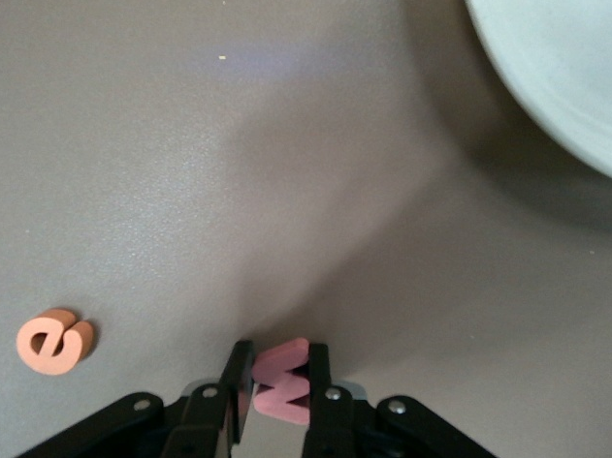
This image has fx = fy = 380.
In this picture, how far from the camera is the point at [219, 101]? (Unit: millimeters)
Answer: approx. 138 mm
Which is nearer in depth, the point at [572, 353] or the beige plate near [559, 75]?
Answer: the beige plate near [559, 75]
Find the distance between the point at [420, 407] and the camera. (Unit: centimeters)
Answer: approx. 10.9 cm
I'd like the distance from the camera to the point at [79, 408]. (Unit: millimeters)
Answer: approx. 164 mm
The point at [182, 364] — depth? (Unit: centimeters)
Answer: approx. 15.9 cm
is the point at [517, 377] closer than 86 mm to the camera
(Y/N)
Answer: N
